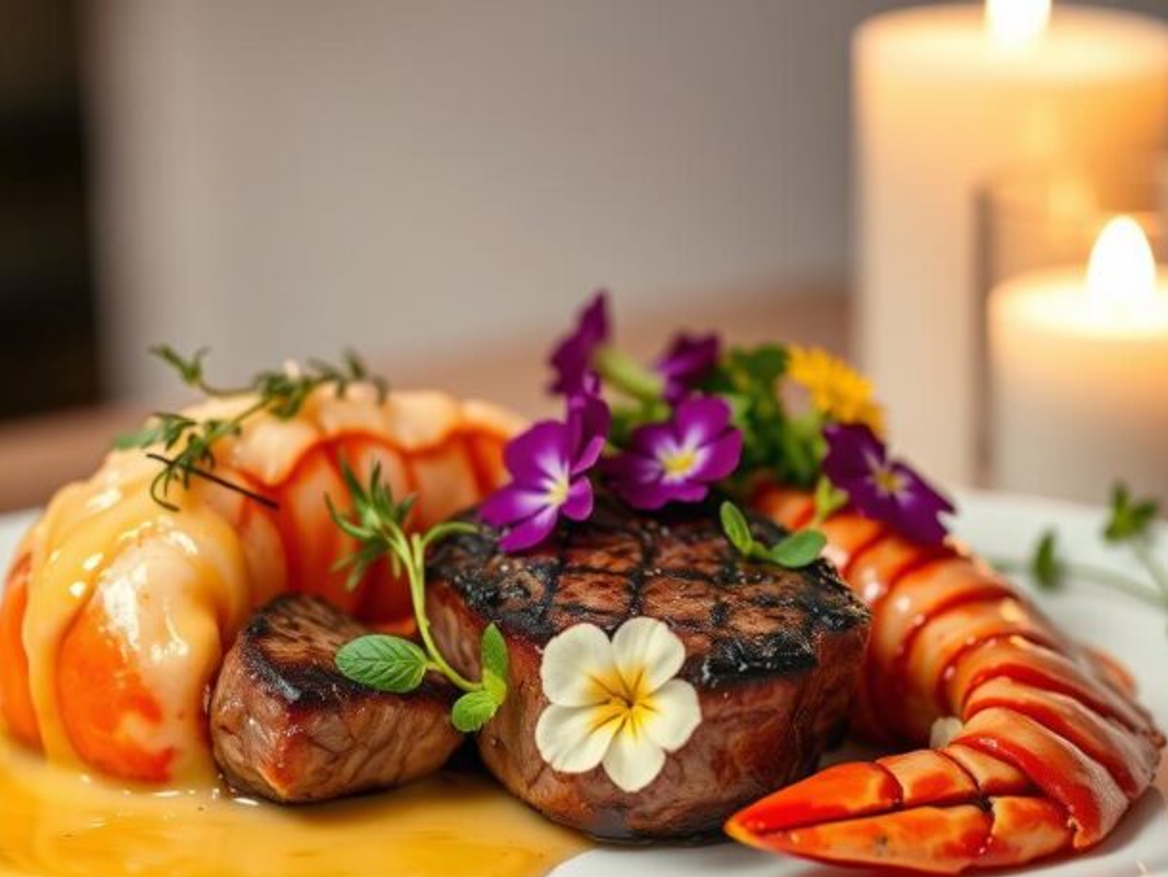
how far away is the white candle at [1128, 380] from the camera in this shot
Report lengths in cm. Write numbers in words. Seventy-five centimetres.
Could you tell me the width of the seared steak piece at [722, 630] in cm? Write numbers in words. Seven centimetres.
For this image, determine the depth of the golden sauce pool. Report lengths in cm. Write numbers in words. Fifty-eight centimetres.
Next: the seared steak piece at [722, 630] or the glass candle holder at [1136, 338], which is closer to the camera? The seared steak piece.
